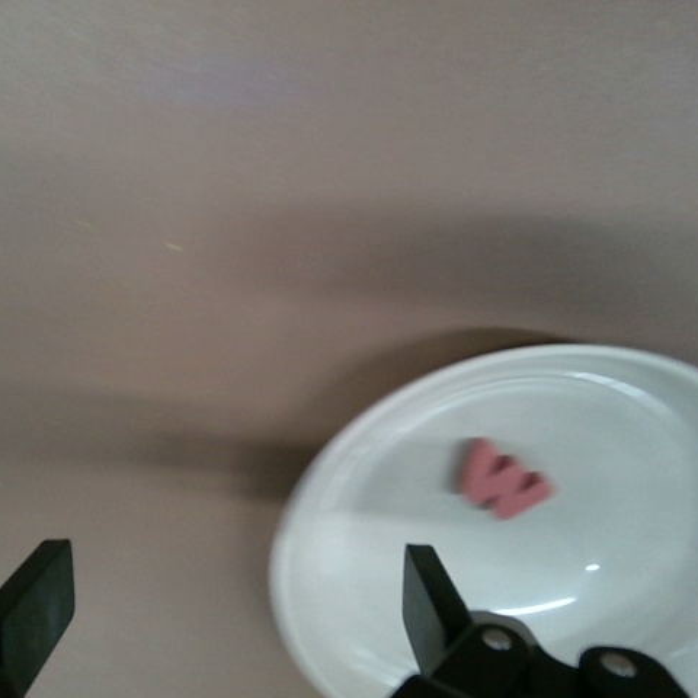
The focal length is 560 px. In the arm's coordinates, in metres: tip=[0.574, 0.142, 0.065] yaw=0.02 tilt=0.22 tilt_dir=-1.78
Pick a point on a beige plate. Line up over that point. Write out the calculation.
Beige plate: at (626, 394)
Where the gripper would land: (260, 441)
Gap right in the picture ≈ 0.135 m
Gap up in the picture ≈ 0.027 m
Picture right, in the arm's axes = (cos(yaw), sin(yaw)) = (cos(0.02), sin(0.02)) = (1.000, 0.020)
Picture up, in the arm's axes = (-sin(yaw), cos(yaw)) = (-0.020, 1.000)
Move = gap right * picture right + gap up * picture up = 0.135 * (1.000, 0.020) + 0.027 * (-0.020, 1.000) = (0.134, 0.030) m
Target = tip + move = (0.574, 0.142) + (0.134, 0.030) = (0.708, 0.172) m
Length of the move = sqrt(0.134^2 + 0.030^2) = 0.137 m
Lined up before the move (within 0.02 m)? 0.137 >= 0.02, so no
